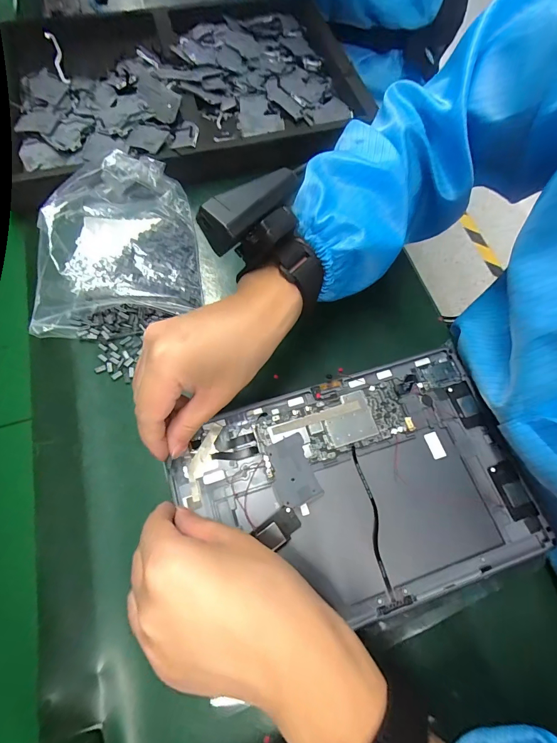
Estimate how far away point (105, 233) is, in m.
0.310
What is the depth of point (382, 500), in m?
0.258
